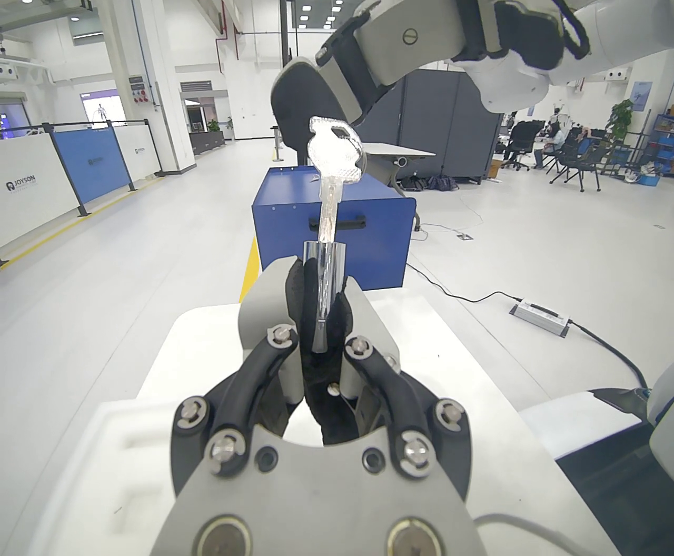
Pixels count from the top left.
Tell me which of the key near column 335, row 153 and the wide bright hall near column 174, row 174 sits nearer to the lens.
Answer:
The key
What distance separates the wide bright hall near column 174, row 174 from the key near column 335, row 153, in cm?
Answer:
671.0 cm
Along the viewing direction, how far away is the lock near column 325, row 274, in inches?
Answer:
4.2 in
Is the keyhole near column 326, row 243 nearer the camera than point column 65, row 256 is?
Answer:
Yep
